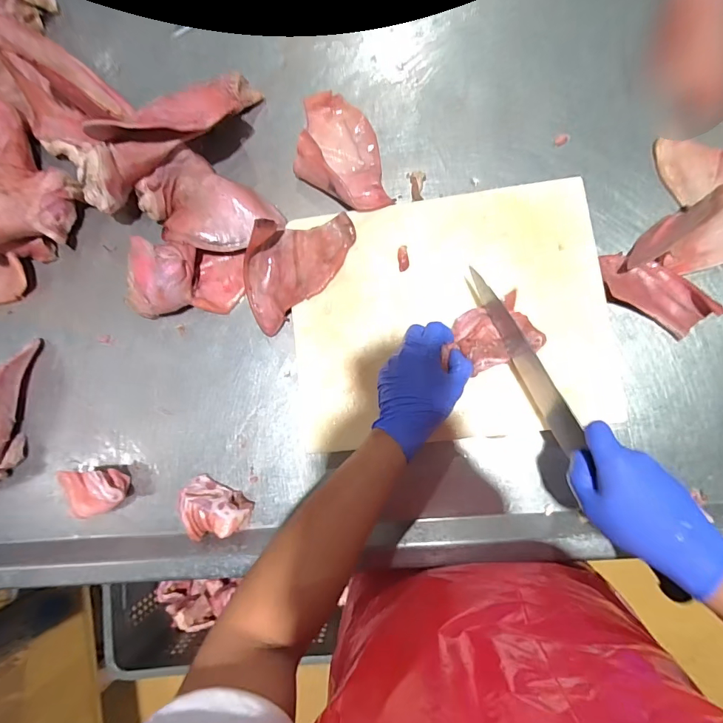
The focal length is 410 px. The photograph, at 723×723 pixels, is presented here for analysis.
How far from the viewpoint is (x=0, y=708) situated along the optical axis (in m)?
0.843

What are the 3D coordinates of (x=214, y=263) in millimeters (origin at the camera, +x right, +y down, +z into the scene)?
(-200, -133, 559)

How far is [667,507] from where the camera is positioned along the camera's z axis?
345mm

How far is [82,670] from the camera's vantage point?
3.431ft

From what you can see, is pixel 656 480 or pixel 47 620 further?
pixel 47 620

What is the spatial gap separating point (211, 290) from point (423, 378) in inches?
12.23

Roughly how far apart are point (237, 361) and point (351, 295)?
17.6cm

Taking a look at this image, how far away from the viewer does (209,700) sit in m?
0.247

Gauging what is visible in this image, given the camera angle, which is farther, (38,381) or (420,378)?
(38,381)

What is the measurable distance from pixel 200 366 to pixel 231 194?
22.7 cm

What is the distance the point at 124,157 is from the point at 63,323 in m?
0.249

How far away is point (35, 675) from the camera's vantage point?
943 mm

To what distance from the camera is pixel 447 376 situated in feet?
1.463

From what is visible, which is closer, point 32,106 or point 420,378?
point 420,378

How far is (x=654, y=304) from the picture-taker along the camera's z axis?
0.493 metres

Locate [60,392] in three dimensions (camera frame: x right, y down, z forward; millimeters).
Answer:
(-409, 42, 562)

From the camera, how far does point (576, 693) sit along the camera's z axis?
207 mm

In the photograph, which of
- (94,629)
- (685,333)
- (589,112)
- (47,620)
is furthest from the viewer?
(94,629)

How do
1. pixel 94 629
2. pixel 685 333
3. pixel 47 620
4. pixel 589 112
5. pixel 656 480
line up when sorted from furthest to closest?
pixel 94 629 > pixel 47 620 > pixel 589 112 > pixel 685 333 > pixel 656 480

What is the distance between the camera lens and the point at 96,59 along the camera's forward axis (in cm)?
57.6

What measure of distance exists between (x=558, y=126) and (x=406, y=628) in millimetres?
600

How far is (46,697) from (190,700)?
3.705ft

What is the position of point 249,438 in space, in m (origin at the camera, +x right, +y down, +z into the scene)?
(-0.145, 0.099, 0.533)
